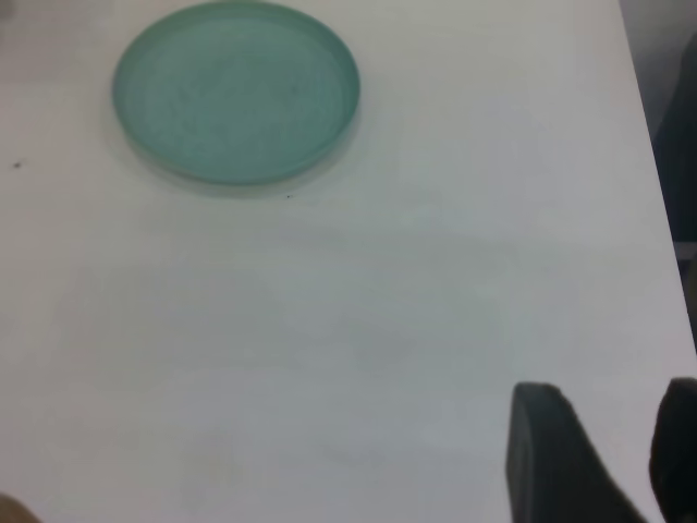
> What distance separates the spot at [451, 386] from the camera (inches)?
Close to 17.8 inches.
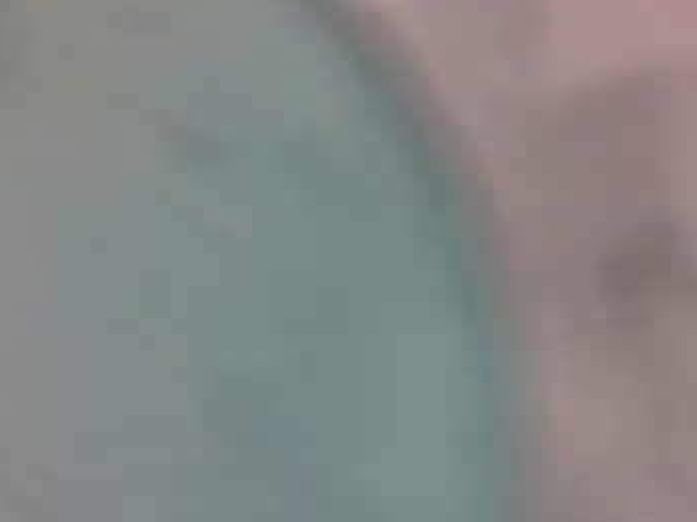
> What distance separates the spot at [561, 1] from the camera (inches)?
Close to 14.5 inches.
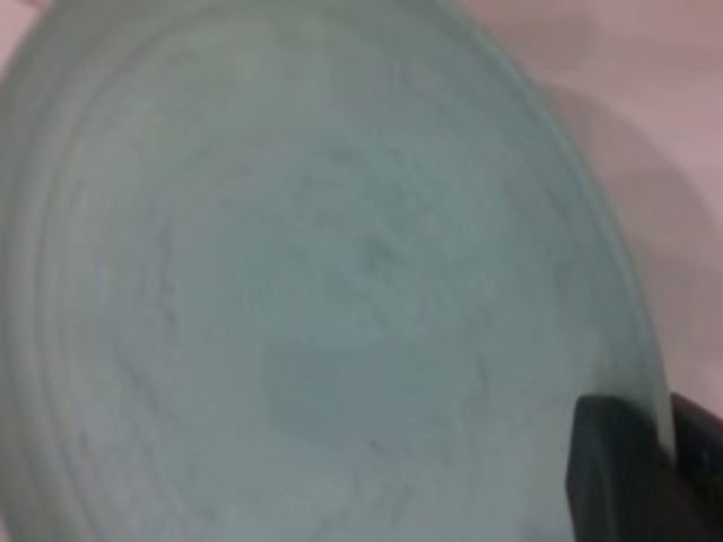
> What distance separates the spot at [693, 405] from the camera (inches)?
Close to 4.8 inches.
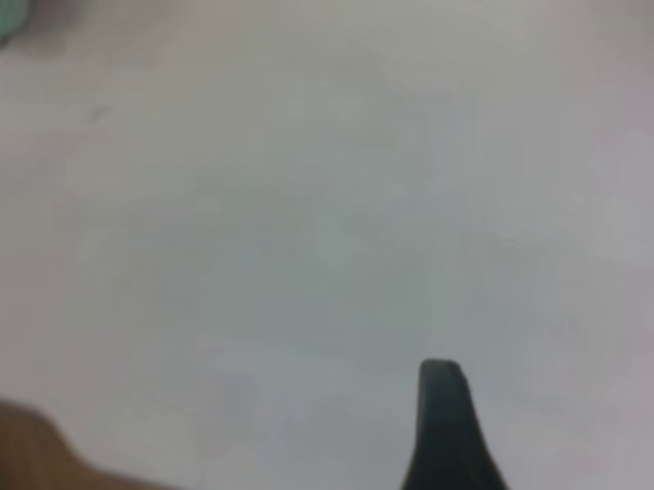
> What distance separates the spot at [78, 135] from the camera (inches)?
Close to 21.1 inches.
